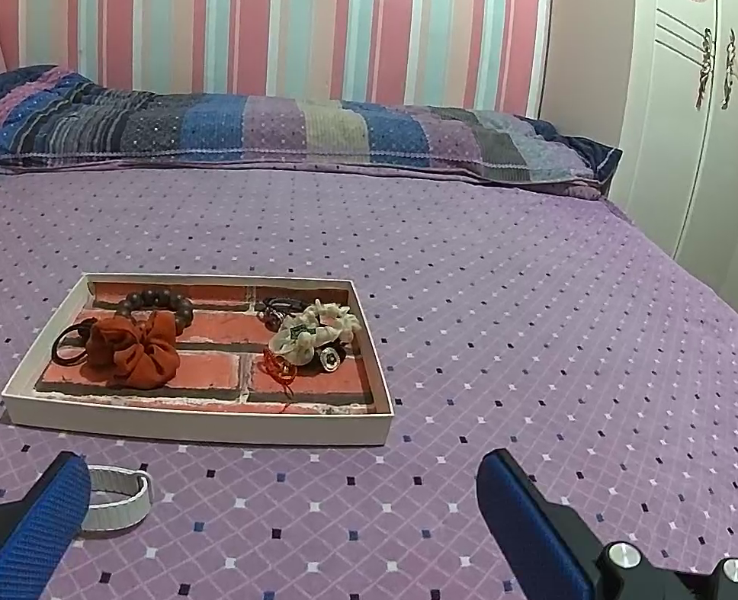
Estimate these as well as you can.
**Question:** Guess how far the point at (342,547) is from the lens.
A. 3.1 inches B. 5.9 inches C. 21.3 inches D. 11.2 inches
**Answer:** D. 11.2 inches

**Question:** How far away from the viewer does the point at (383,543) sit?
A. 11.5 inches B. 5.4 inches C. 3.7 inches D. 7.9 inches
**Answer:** A. 11.5 inches

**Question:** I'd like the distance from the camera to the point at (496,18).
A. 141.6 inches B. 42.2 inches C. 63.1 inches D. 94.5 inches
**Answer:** C. 63.1 inches

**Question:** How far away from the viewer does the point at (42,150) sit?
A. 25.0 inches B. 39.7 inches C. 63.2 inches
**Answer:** B. 39.7 inches

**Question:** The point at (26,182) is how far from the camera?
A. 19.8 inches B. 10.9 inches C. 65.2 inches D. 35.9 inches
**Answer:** D. 35.9 inches

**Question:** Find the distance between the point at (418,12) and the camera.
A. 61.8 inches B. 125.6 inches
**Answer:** A. 61.8 inches

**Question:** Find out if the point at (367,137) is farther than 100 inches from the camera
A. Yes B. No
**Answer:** B. No

